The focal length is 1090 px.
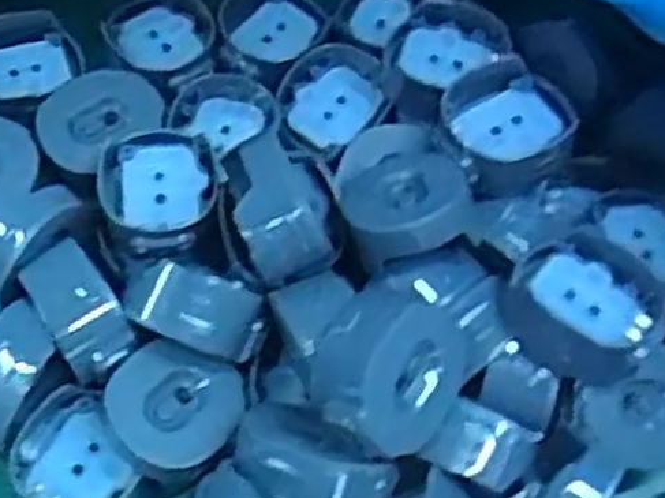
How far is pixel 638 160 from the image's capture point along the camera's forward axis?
248mm

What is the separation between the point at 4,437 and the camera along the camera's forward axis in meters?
0.208

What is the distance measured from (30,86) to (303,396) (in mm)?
99

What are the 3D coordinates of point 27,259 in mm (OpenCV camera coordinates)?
(-61, 2, 217)

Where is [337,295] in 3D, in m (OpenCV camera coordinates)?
(0.001, 0.009, 0.206)

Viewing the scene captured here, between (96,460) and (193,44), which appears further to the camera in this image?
(193,44)

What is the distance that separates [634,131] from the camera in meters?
0.249

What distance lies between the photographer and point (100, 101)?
24.7cm

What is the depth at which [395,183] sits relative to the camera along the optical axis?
0.225 meters

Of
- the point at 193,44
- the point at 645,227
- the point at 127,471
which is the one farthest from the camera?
the point at 193,44

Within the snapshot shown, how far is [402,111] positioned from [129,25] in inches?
2.80

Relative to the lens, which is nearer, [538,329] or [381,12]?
[538,329]

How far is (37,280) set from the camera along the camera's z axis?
0.700 ft

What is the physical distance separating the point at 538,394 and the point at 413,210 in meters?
0.043

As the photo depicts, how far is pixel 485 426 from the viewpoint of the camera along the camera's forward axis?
206 mm

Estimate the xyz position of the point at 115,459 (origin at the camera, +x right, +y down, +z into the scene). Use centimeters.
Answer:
(-4.3, 4.1, 21.6)

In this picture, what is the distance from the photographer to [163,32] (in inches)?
10.38

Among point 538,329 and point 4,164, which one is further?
point 4,164

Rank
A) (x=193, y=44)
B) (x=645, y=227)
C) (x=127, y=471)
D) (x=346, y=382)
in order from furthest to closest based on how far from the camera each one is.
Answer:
(x=193, y=44), (x=645, y=227), (x=127, y=471), (x=346, y=382)

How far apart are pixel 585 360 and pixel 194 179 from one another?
0.286ft

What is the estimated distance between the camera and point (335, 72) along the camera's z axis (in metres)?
0.261

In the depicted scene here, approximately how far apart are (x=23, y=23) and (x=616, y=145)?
142 millimetres

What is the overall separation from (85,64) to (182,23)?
1.01 inches
